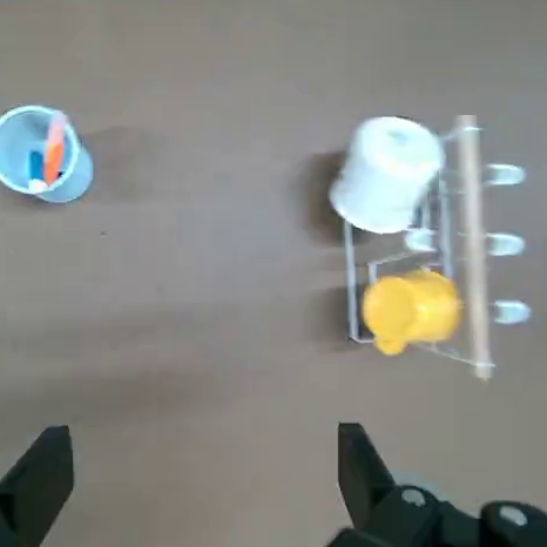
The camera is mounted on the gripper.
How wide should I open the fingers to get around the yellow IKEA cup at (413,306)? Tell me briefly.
Somewhere near 0.066m.

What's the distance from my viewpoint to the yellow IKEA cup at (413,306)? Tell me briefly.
I'd say 0.428m.

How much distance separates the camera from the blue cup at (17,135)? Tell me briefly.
The camera is 0.484m from the blue cup at (17,135).

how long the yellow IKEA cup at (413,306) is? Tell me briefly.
It's about 0.097m long.

